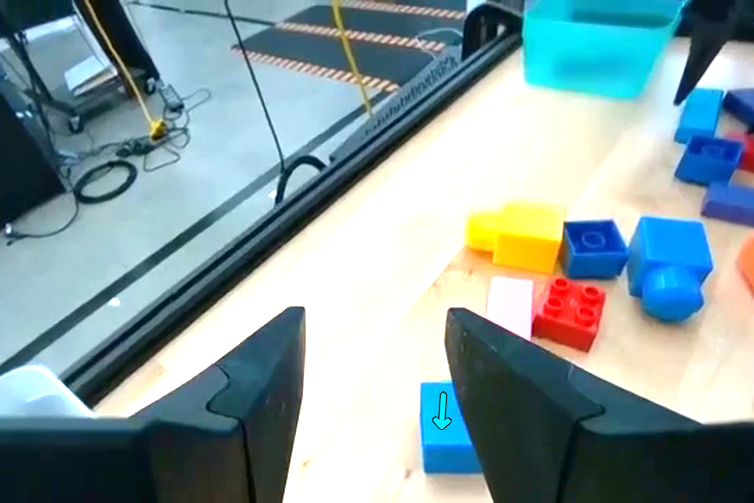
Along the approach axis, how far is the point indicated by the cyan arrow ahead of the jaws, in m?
0.065
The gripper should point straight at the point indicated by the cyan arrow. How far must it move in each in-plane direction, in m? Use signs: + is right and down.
+0.037, +0.083
